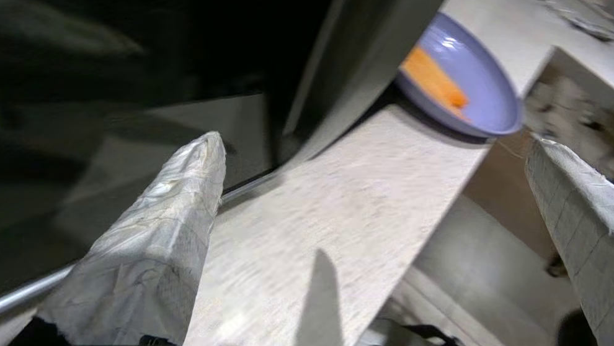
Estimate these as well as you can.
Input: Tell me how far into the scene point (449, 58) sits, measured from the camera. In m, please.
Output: About 0.47 meters.
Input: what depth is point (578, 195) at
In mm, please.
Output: 92 millimeters.
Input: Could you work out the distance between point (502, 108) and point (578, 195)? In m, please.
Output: roughly 0.39 meters
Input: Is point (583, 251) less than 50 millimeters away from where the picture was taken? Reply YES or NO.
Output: NO
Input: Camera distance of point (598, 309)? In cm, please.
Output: Its depth is about 8 centimeters.
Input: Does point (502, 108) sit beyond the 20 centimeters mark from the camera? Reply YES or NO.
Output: YES
